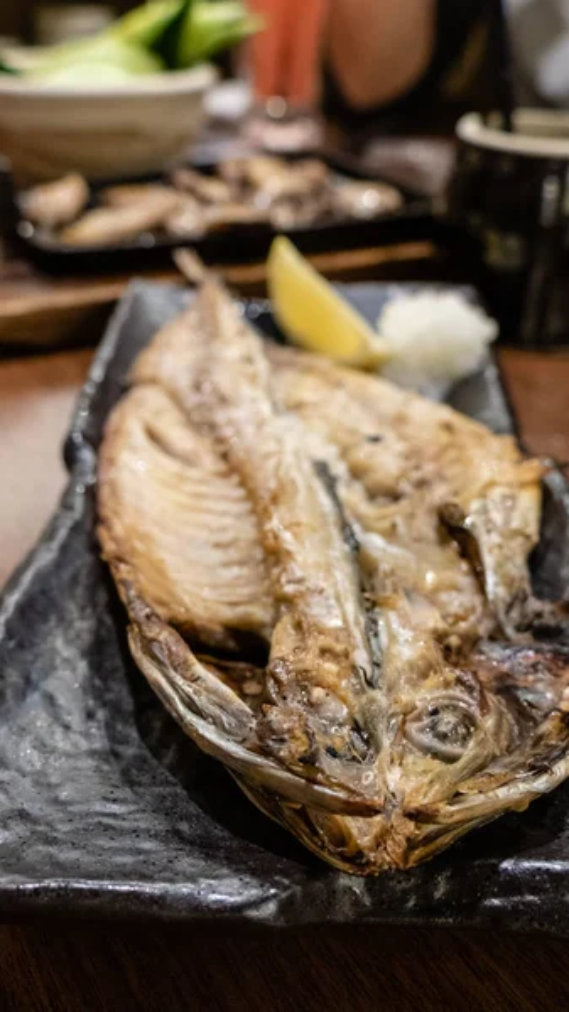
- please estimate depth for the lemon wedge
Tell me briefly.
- Looks like 545mm.
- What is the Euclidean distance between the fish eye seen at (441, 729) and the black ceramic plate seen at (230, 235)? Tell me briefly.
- Just about 334mm.
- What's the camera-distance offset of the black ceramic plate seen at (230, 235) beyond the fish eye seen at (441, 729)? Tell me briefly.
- The black ceramic plate seen at (230, 235) is farther by 277mm.
